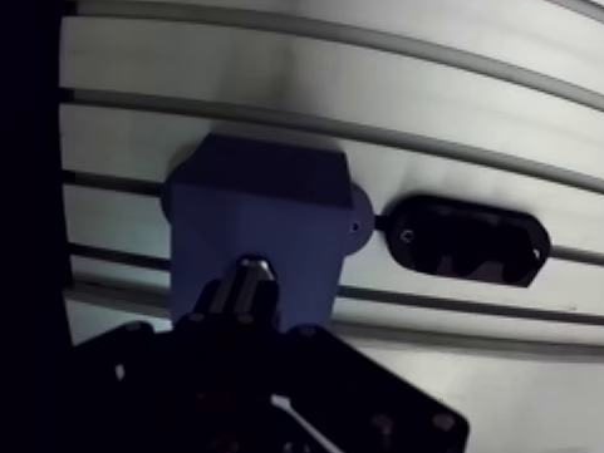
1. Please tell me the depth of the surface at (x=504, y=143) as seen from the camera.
The surface at (x=504, y=143) sits about 24.7 cm away.
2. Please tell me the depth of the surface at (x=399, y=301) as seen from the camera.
The surface at (x=399, y=301) sits about 29.9 cm away.
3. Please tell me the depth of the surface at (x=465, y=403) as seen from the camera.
The surface at (x=465, y=403) sits about 32.6 cm away.
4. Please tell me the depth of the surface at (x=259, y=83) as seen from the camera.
The surface at (x=259, y=83) sits about 23.8 cm away.
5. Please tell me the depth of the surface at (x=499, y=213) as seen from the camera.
The surface at (x=499, y=213) sits about 25.9 cm away.
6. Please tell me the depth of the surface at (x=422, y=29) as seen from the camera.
The surface at (x=422, y=29) sits about 22.2 cm away.
